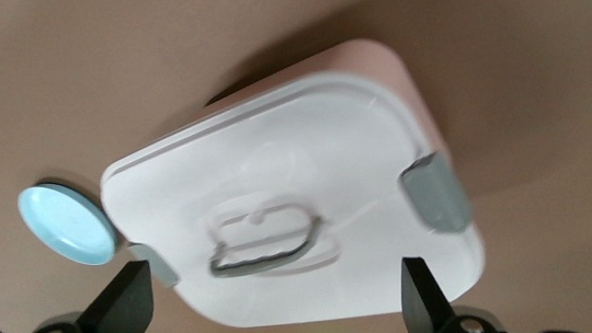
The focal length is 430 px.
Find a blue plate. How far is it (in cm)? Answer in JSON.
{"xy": [57, 214], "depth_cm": 73.3}
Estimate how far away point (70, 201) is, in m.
0.70
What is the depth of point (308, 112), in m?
0.29
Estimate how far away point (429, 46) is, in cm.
40.8
